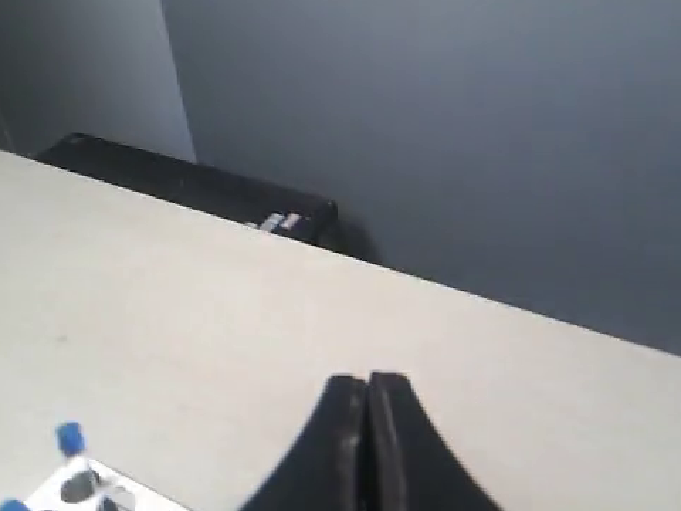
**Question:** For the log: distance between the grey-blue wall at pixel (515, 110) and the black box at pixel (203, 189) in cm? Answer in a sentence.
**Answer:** In the real scene, the grey-blue wall at pixel (515, 110) and the black box at pixel (203, 189) are separated by 54 cm, point to point.

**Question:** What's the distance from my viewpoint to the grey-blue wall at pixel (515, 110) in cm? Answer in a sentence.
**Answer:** The grey-blue wall at pixel (515, 110) sits 79 cm from the camera.

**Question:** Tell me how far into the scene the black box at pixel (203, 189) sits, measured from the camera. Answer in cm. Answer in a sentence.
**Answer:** The camera sees the black box at pixel (203, 189) at a depth of 112 cm.

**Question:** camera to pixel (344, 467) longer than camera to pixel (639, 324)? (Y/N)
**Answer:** N

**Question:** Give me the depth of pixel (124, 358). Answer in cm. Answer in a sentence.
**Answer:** Pixel (124, 358) lies at roughly 57 cm from the camera.

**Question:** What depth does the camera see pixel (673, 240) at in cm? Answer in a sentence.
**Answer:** The distance between the lens and pixel (673, 240) is 77 cm.

